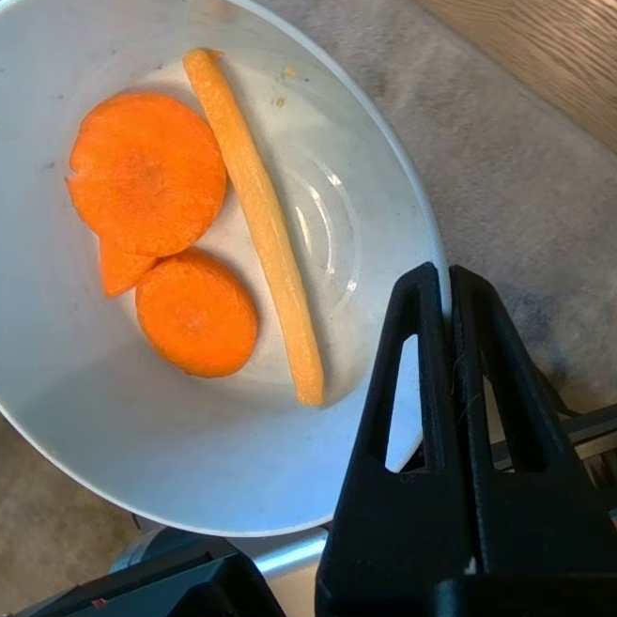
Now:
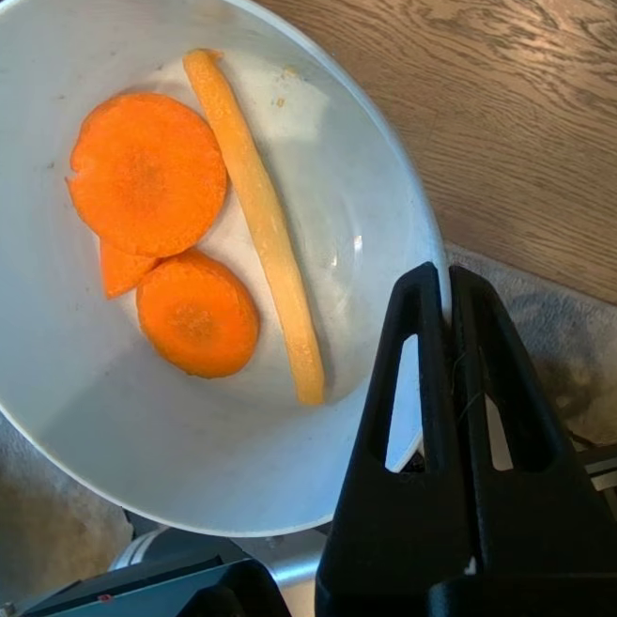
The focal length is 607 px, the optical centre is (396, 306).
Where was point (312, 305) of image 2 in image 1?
moved
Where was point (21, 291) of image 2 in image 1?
moved
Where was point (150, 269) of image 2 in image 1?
moved
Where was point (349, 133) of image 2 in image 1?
moved
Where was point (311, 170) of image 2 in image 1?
moved
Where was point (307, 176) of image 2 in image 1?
moved
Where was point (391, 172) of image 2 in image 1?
moved
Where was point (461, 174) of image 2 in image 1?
[563, 10]
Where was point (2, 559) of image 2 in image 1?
out of view
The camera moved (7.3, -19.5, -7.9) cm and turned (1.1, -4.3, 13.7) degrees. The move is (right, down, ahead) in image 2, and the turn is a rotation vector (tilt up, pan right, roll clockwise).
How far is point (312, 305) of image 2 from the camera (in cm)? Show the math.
Match in image 1: it moved, so can't triangulate
Estimated depth ≈ 16.2 cm
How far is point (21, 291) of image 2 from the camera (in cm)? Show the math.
Match in image 1: it moved, so can't triangulate
Estimated depth ≈ 14.8 cm
